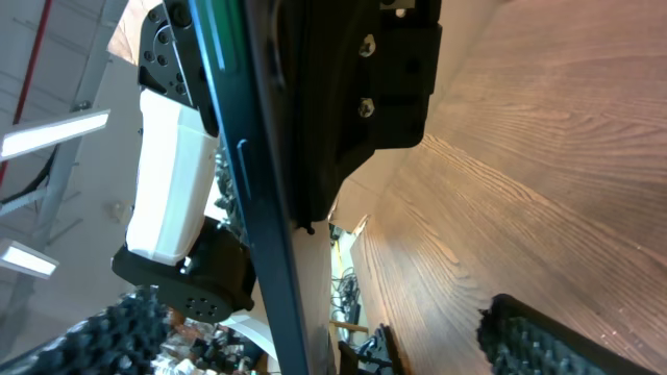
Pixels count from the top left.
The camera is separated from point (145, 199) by 291 mm.
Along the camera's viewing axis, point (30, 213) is 3104 mm out.
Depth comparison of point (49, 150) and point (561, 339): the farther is point (49, 150).
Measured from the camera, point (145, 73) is 214 mm away.
